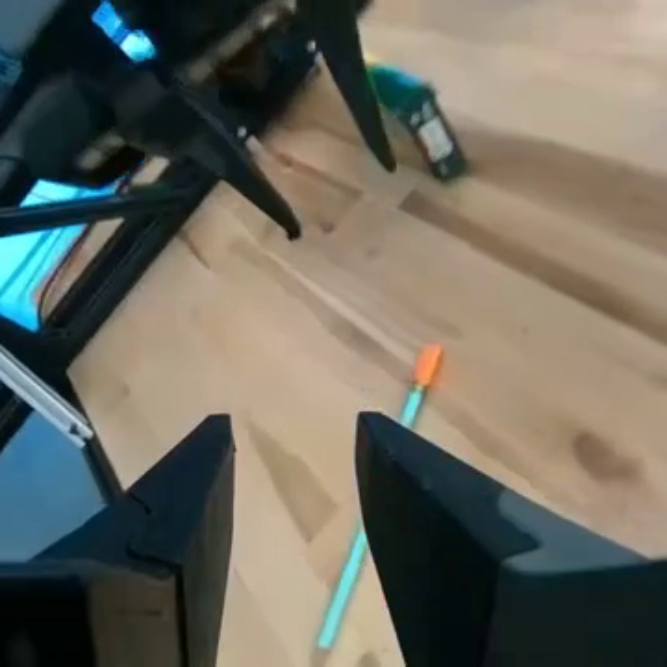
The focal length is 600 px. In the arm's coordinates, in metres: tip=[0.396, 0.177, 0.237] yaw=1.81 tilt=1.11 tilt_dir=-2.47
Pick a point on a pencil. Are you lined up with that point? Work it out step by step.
Pencil: pixel (345, 586)
Spot straight below the gripper: (626, 616)
Error right in the image ≈ -0.136 m
Error up in the image ≈ 0.029 m
Image right, in the arm's axes = (cos(yaw), sin(yaw)) = (cos(1.81), sin(1.81)) = (-0.237, 0.972)
Image up, in the arm's axes = (-sin(yaw), cos(yaw)) = (-0.972, -0.237)
Move = error right × image right + error up × image up = -0.136 × (-0.237, 0.972) + 0.029 × (-0.972, -0.237) = (0.004, -0.139) m
Target = tip + move = (0.396, 0.177) + (0.004, -0.139) = (0.400, 0.038) m
Length of the move = √(0.004² + (-0.139)²) = 0.139 m
Lined up (within 0.02 m)? 0.139 ≥ 0.02, so no
